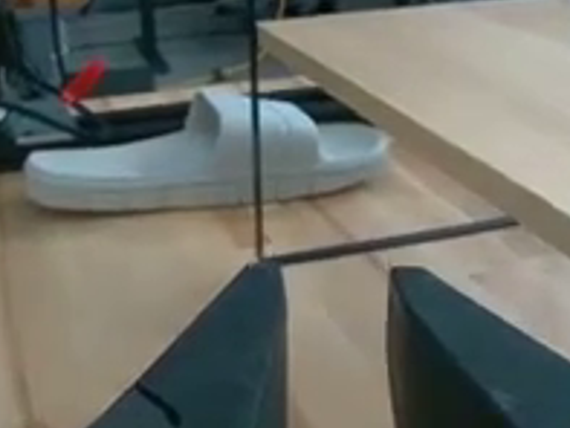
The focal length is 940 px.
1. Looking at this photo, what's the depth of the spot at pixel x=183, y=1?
Roughly 175.3 in
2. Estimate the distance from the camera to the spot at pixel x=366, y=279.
Roughly 21.9 in
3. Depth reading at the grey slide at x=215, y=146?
Roughly 26.1 in
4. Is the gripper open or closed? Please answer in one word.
Open
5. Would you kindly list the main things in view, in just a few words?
Slide sandal, wooden surfaces, dark gripper fingers, red-tipped object.
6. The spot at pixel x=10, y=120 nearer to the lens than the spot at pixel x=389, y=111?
No
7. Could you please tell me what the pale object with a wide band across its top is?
It is a slide sandal.
